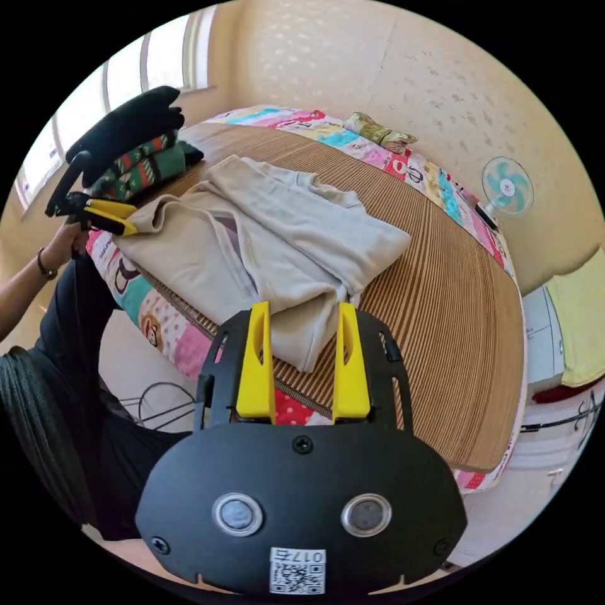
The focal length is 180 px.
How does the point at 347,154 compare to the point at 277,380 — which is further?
the point at 347,154

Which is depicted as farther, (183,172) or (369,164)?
(369,164)

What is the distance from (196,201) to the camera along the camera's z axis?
32.7 cm

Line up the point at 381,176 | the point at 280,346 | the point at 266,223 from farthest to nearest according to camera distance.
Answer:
the point at 381,176, the point at 266,223, the point at 280,346

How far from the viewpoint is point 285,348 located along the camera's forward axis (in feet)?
0.75

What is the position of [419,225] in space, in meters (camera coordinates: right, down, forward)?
(0.370, -0.260, 0.447)

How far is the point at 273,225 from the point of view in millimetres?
312

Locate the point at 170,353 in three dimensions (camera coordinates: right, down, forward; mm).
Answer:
(-209, 72, 231)

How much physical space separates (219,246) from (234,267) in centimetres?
5.8

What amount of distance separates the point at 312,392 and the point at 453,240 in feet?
2.22

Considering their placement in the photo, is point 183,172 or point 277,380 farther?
point 183,172

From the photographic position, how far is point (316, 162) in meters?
0.50

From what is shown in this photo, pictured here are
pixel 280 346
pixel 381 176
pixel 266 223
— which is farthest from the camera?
pixel 381 176

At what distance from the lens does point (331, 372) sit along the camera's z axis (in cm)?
24.9

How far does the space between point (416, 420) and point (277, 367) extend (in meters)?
0.27

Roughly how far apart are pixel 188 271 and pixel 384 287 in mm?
363

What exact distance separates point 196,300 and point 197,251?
0.10m

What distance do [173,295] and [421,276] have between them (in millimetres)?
519

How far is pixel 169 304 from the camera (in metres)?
0.25

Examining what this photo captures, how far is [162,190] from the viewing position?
355 millimetres

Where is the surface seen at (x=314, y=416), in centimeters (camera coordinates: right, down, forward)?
(1.8, 15.3, 22.4)

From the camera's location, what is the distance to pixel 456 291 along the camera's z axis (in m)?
0.37

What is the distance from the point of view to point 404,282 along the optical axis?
1.124ft
